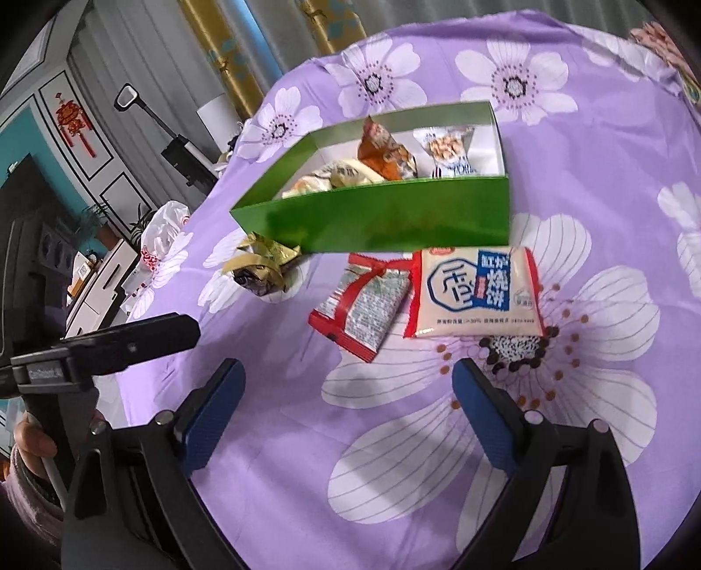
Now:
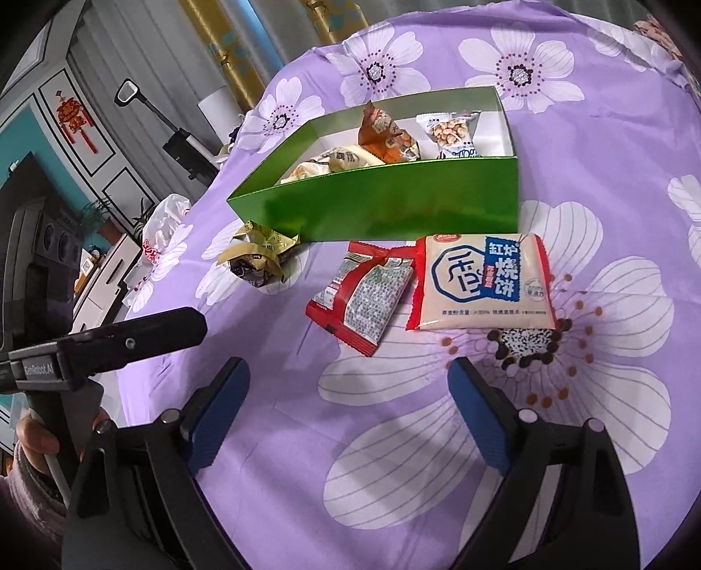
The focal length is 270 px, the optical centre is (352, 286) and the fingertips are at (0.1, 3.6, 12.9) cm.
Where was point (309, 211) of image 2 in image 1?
[311, 224]
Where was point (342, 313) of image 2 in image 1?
[343, 322]
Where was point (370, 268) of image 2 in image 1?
[369, 279]
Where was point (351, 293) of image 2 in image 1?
[352, 304]
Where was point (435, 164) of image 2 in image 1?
[431, 182]
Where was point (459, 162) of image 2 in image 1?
[454, 181]
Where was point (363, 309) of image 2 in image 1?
[363, 318]
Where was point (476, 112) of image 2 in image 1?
[471, 127]
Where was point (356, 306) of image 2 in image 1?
[357, 315]
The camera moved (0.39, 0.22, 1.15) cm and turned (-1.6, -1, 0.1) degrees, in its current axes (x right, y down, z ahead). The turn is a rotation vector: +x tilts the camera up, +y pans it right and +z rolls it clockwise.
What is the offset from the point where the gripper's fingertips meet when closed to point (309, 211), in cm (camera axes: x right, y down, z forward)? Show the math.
In image 1: (311, 224)
Lens distortion: small
With the camera's turn undone = (311, 224) rotated by (1.6, 1, -0.1) degrees = (315, 216)
Shift in x = 315 − 309 = 6 px, too small to triangulate
Estimated depth ≈ 22.6 cm
Right of the camera ≈ -3.7 cm
Down from the camera ≈ -6.5 cm
Offset = (right, down, depth) − fingertips = (-3.7, -6.5, 22.6) − (0.1, 3.6, 12.9) = (-3.8, -10.1, 9.7) cm
Between the fingers? no
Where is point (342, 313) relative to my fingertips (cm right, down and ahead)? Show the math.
In image 1: (343, 322)
Lens distortion: small
With the camera's turn undone = (343, 322) rotated by (1.6, 1, -0.1) degrees = (348, 314)
Shift in x = 348 − 342 = 6 px, too small to triangulate
Estimated depth ≈ 17.7 cm
Right of the camera = (x − centre x) × depth / focal length = (342 − 352) × 17.7 / 270 = -0.7 cm
Down from the camera = (y − centre y) × depth / focal length = (313 − 286) × 17.7 / 270 = 1.8 cm
Offset = (right, down, depth) − fingertips = (-0.7, 1.8, 17.7) − (0.1, 3.6, 12.9) = (-0.8, -1.8, 4.8) cm
Between the fingers? no
